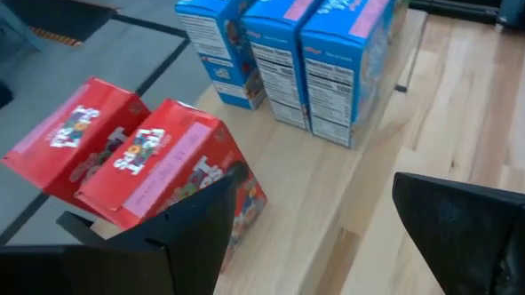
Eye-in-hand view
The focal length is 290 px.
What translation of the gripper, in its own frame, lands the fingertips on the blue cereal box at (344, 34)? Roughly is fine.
3 centimeters right, 5 centimeters up, 10 centimeters forward
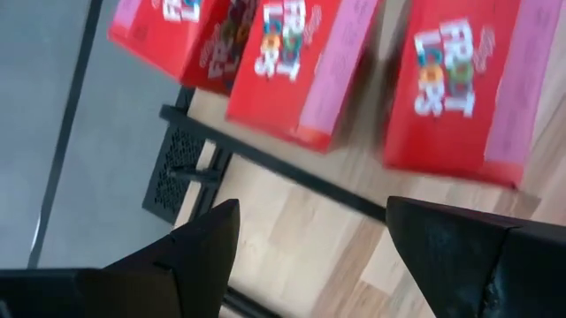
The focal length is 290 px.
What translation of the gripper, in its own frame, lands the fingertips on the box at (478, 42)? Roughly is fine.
5 centimeters right, 6 centimeters up, 0 centimeters forward
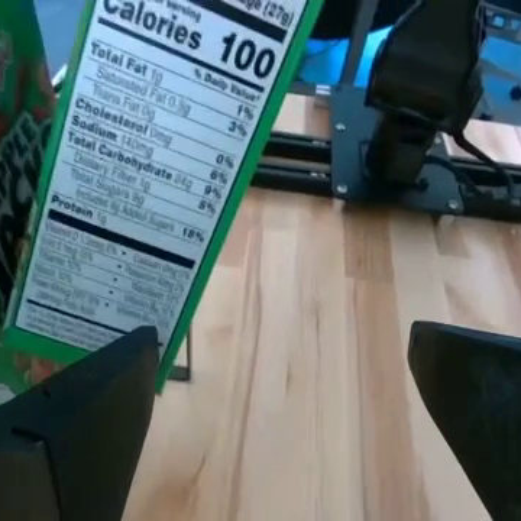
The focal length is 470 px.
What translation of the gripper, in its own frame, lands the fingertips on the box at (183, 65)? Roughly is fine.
2 centimeters left, 6 centimeters up, 0 centimeters back
